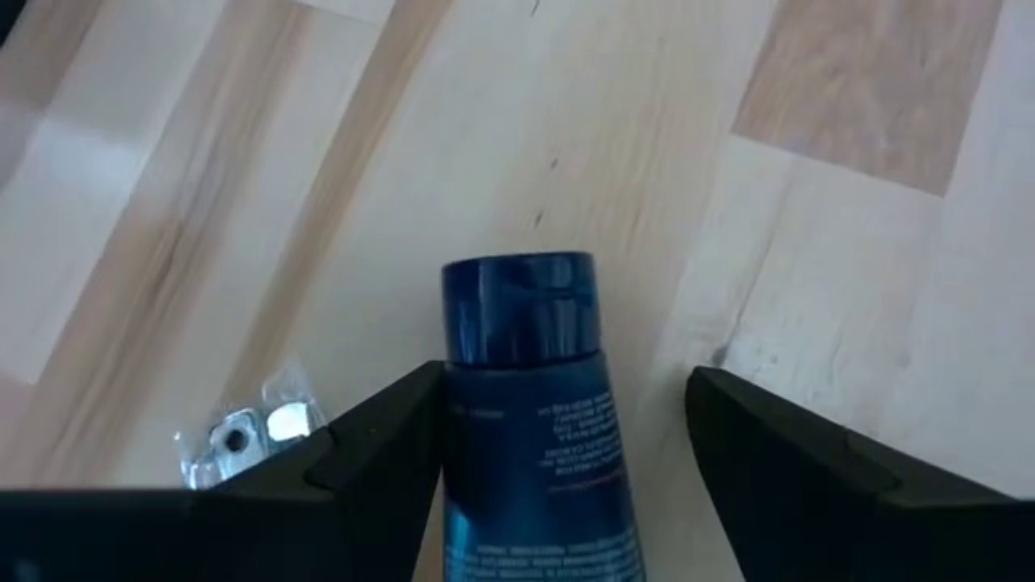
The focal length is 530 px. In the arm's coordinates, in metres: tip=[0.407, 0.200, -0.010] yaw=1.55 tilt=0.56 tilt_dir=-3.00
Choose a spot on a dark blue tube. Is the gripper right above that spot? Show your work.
Dark blue tube: pixel (526, 406)
Going straight down, the gripper lands at: (568, 381)
Error right in the picture ≈ -0.007 m
Error up in the picture ≈ -0.004 m
Picture right, in the arm's axes = (cos(yaw), sin(yaw)) = (cos(1.55), sin(1.55)) = (0.021, 1.000)
Picture up, in the arm's axes = (-sin(yaw), cos(yaw)) = (-1.000, 0.021)
Move = error right · picture right + error up · picture up = -0.007 · (0.021, 1.000) + (-0.004) · (-1.000, 0.021) = (0.004, -0.007) m
Target = tip + move = (0.407, 0.200) + (0.004, -0.007) = (0.411, 0.193) m
Distance to move = √(0.004² + (-0.007)²) = 0.008 m
Lined up (within 0.02 m)? 0.008 < 0.02, so yes
